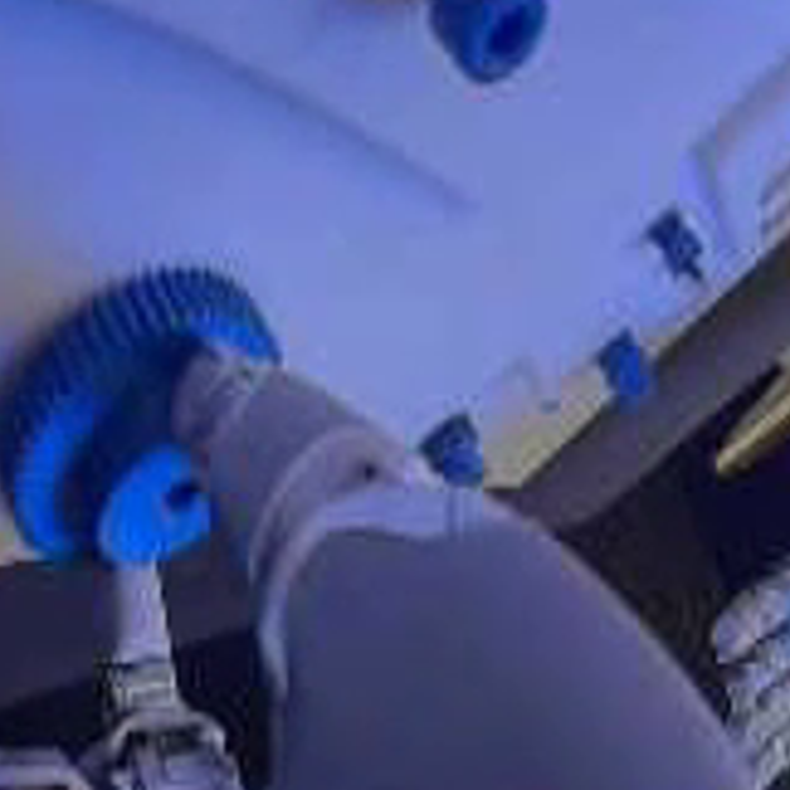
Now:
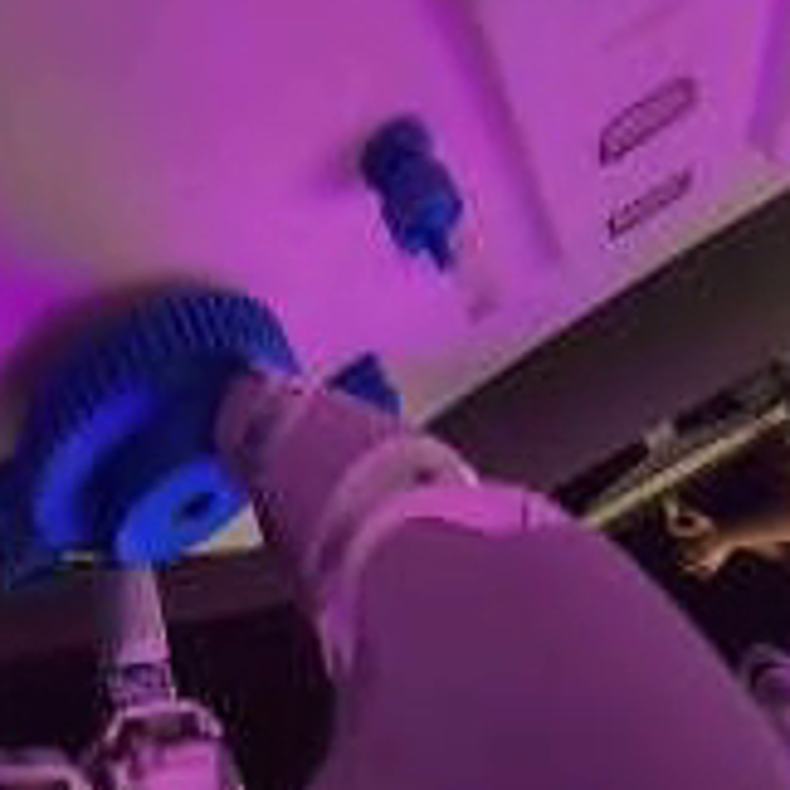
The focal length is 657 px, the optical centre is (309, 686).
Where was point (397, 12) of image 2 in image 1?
[680, 167]
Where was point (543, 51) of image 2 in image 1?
[740, 169]
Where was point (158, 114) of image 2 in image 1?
[587, 228]
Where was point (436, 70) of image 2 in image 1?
[689, 183]
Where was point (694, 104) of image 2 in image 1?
out of view
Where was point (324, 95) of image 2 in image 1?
[645, 206]
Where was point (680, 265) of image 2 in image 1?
out of view
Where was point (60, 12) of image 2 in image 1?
[575, 195]
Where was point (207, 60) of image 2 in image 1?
[611, 204]
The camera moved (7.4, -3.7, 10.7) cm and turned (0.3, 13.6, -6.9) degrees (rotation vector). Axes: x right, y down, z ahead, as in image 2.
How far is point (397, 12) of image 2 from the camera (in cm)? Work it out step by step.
In image 1: (680, 167)
Lens distortion: too large to triangulate
Estimated depth ≈ 7.4 cm
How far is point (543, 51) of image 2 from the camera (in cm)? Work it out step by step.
In image 1: (740, 169)
Lens distortion: too large to triangulate
Estimated depth ≈ 8.1 cm
